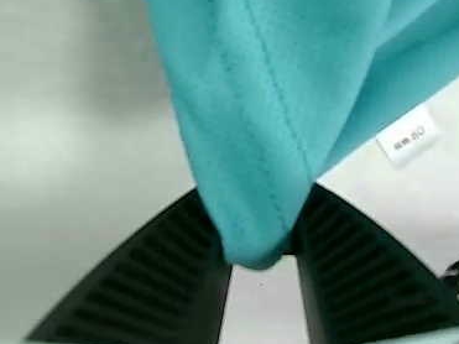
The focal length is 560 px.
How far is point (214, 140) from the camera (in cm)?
10.8
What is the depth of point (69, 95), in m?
0.140
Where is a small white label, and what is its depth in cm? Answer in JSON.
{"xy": [410, 135], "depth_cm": 17.7}
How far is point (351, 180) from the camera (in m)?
0.183
